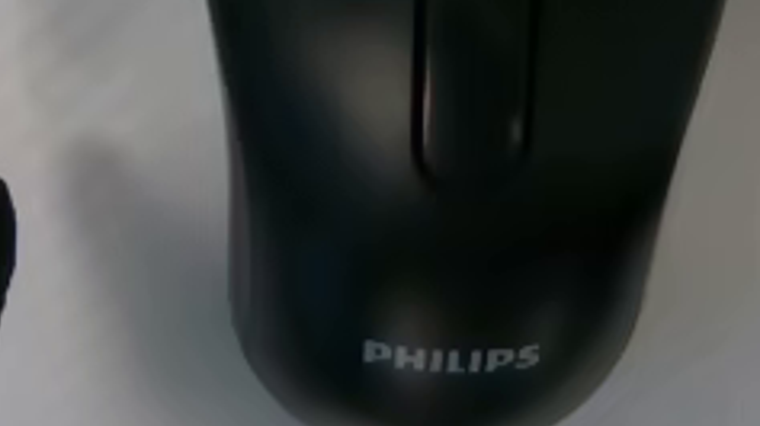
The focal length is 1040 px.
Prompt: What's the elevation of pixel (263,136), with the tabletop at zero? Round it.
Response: 0.03 m.

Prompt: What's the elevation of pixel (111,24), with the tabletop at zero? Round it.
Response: 0.00 m.

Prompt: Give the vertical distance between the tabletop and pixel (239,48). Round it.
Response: 0.03 m.

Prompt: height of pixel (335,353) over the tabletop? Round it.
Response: 0.03 m.

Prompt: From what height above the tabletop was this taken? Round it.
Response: 0.14 m.

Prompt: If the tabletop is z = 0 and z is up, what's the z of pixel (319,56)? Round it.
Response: 0.03 m.

